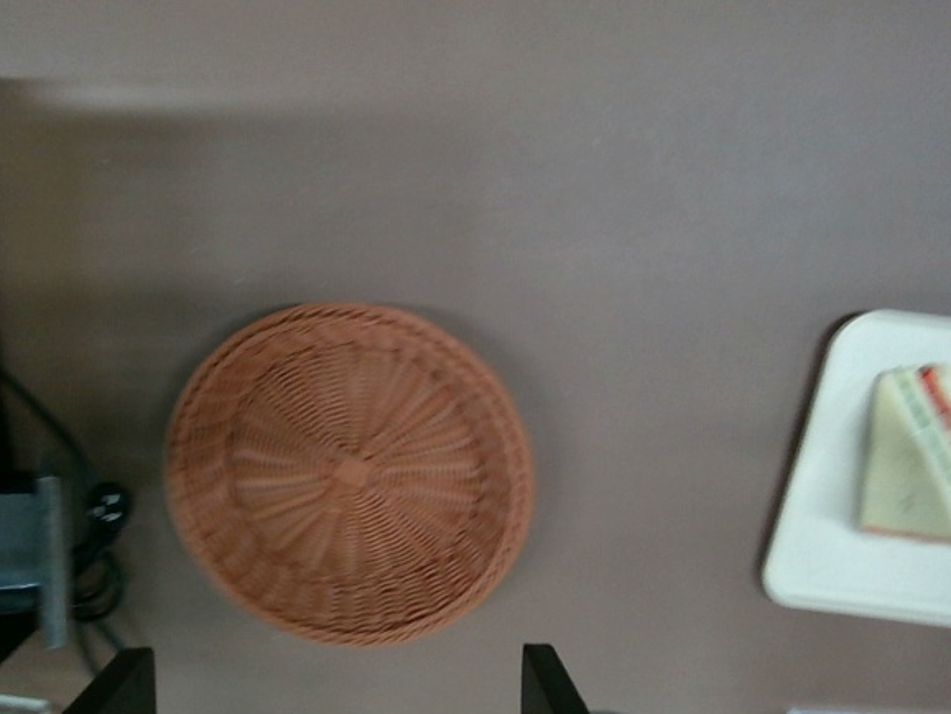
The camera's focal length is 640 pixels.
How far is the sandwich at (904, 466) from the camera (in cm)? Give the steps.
Real size: about 14.4 cm
Endpoints: (904, 366), (904, 537)
Size in the image = 537 - 366 = 171 px
Depth = focal length * real size / size in the image = 640 * 14.4 / 171 = 53.9 cm
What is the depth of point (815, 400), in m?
0.524
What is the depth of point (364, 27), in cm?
46.9
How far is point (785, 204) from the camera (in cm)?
48.9
